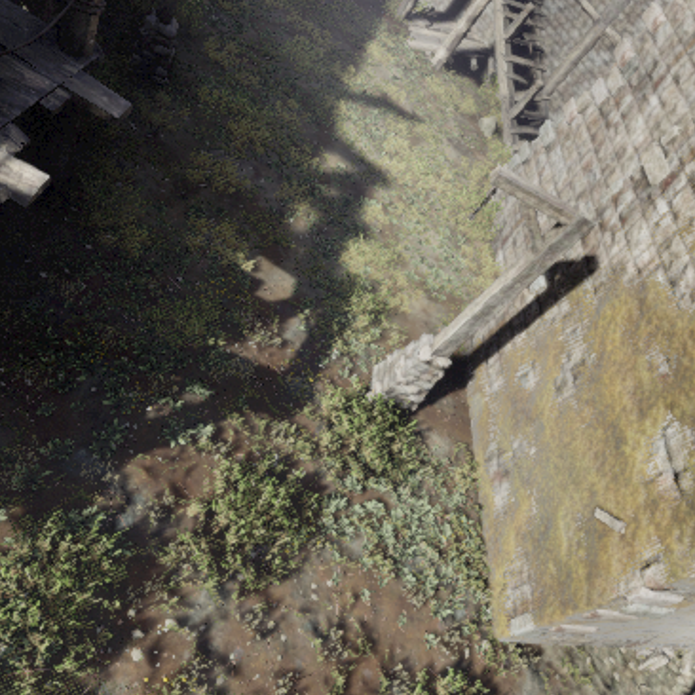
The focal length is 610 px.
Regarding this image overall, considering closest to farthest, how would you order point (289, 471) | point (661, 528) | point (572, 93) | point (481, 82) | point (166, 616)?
point (661, 528)
point (166, 616)
point (289, 471)
point (572, 93)
point (481, 82)

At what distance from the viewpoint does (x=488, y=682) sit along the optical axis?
8892 mm

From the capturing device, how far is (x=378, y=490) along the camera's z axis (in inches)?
395

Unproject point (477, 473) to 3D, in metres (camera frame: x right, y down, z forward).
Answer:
(2.38, 2.25, 10.76)

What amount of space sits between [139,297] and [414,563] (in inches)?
241

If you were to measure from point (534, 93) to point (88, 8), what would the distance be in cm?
1320

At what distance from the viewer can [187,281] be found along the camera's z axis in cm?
1106

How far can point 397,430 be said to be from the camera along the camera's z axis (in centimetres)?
1071

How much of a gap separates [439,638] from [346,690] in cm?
149

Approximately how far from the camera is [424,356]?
1002 centimetres

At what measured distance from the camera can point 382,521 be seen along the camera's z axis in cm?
973

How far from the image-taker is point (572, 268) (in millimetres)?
9852

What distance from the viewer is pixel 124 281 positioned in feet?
34.4

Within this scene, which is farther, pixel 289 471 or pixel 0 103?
pixel 289 471

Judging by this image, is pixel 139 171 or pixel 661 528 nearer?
pixel 661 528

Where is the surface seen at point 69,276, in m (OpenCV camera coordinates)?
(-4.21, -1.14, 10.18)

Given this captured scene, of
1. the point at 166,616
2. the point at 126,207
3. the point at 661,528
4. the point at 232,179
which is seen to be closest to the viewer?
the point at 661,528

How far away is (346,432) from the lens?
1032 cm

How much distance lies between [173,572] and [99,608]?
895 millimetres

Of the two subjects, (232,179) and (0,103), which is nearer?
(0,103)

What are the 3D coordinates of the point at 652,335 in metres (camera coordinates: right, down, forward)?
(4.22, -0.17, 7.85)

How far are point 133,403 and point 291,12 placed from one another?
13.2 metres

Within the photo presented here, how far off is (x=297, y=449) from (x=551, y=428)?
4.09 m
